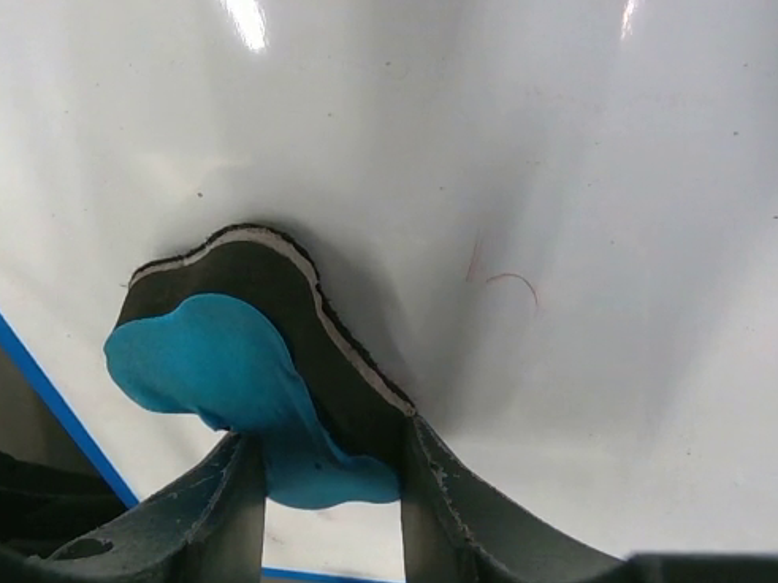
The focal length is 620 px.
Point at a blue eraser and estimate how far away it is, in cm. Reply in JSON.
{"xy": [236, 379], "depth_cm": 10.6}
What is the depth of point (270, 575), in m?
0.242
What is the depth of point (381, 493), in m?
0.124
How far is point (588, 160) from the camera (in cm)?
10.1
